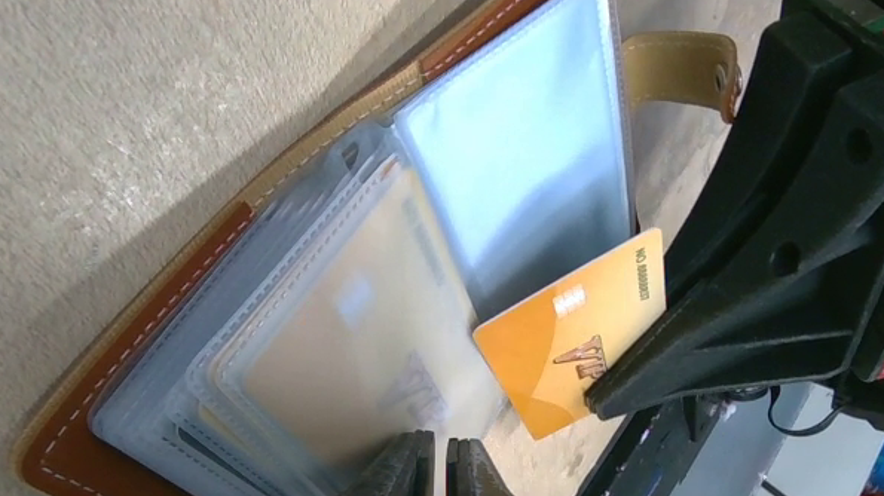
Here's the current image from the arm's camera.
The horizontal direction the card holder at column 73, row 464 must move in the image to reach the orange-yellow card is right.
the orange-yellow card is the destination; in depth from the camera, the card holder at column 73, row 464 goes farther
Considering only the image's vertical axis, the way the orange-yellow card lies from the card holder at column 73, row 464 is up.
